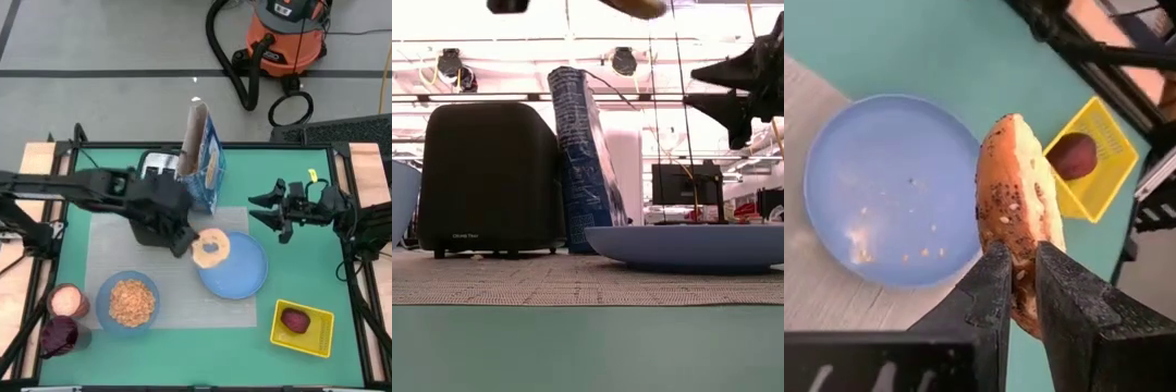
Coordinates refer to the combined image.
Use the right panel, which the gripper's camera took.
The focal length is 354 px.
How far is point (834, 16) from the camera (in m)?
0.384
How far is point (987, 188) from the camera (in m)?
0.112
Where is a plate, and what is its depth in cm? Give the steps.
Location: (894, 191)
Edge pixels: (890, 95), (892, 284)
Size in the image = sqrt((892 - 890)**2 + (284 - 95)**2) = 189 px
True size ~ 19.2 cm
Distance from the camera = focal length * true size / size in the image = 354 * 19.2 / 189 = 36.0 cm
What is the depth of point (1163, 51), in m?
0.510
